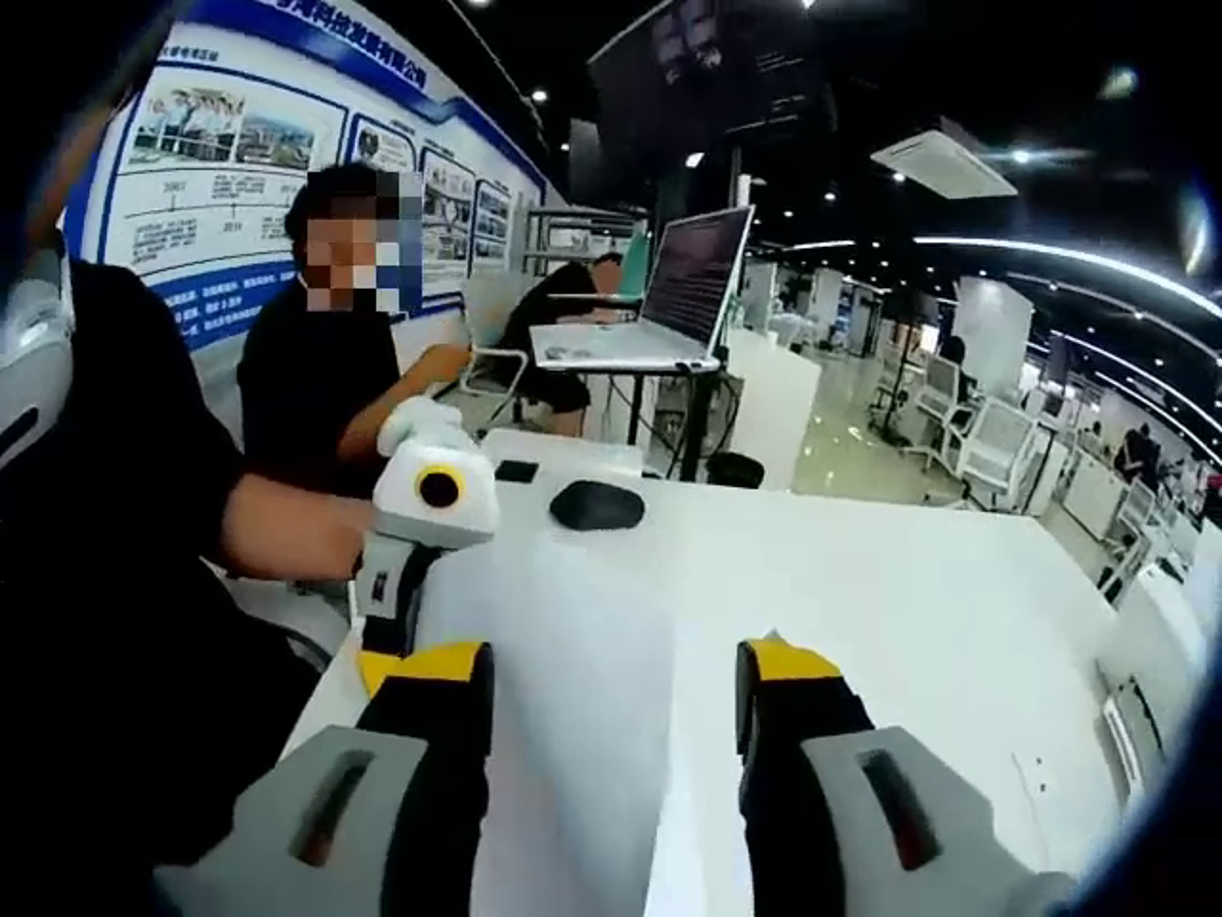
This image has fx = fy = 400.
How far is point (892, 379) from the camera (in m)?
3.611
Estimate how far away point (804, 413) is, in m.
1.848
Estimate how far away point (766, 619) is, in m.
0.320
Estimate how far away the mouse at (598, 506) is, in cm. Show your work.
Physical size: about 10.3 cm
Edges: (550, 506), (644, 506)
Size in the image = 644 - 550 = 94 px
Distance = focal length * physical size / size in the image = 400 * 10.3 / 94 = 43.8 cm
